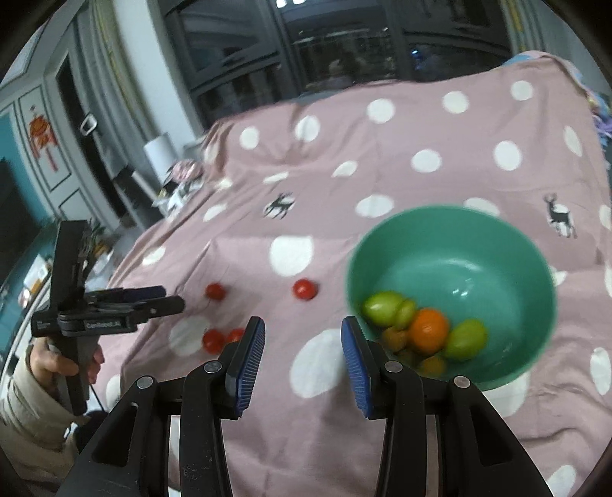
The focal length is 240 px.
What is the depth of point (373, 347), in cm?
9.1
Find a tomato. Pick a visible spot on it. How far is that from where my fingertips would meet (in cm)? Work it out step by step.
Where the fingertips would meet: at (306, 326), depth: about 12.9 cm
Tomato: at (305, 289), depth: about 28.1 cm
Forward = object depth - fingertip depth = 28.1 - 12.9 = 15.2 cm
Right of the fingertips: about 0.0 cm
Down from the fingertips: about -0.3 cm
Total distance = sqrt(forward^2 + right^2 + down^2) = sqrt(15.2^2 + 0.0^2 + (-0.3)^2) = 15.2 cm
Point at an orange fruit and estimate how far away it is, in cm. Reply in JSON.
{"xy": [428, 332], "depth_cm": 18.1}
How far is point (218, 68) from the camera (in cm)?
94.6
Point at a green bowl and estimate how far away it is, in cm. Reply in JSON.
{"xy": [459, 261], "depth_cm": 24.6}
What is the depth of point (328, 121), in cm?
53.9
